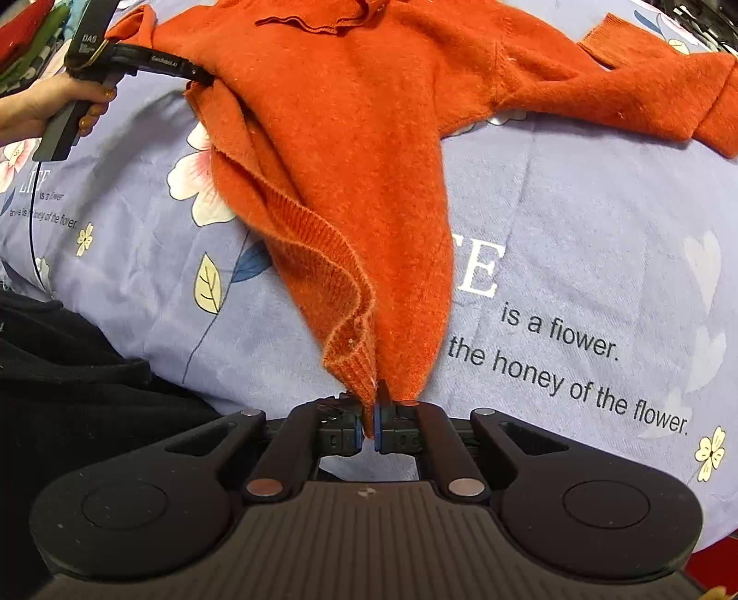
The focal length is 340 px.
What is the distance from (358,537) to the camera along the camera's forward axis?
0.044 meters

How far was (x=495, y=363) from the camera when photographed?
20.7 centimetres

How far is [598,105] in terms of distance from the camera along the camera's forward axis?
0.205 metres

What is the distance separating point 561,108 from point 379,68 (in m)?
0.158

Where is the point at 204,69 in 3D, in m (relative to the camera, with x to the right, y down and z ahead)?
(-0.167, -0.242, 0.268)

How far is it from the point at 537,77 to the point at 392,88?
0.453ft

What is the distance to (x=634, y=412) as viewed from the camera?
0.166 metres

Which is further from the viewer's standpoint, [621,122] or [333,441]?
[621,122]

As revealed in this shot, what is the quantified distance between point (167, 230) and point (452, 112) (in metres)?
0.272

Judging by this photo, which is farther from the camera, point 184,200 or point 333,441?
point 184,200

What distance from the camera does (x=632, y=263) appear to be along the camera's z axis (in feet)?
0.638

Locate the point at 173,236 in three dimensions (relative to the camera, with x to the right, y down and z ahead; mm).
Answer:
(-174, -61, 273)

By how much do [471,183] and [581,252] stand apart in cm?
9.8

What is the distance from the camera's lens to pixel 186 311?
0.253 metres

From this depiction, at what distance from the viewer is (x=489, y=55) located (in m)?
0.239

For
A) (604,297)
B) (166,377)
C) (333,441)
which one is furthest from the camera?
(166,377)

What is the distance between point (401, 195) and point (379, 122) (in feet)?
0.232

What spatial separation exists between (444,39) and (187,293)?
0.331m

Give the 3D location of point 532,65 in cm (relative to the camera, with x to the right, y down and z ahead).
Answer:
(15.1, -21.7, 23.2)

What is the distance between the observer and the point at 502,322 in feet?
0.702

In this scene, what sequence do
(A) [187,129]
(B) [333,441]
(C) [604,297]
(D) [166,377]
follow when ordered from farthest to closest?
(A) [187,129] → (D) [166,377] → (C) [604,297] → (B) [333,441]

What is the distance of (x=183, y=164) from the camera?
29.3cm

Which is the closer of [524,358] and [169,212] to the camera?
[524,358]
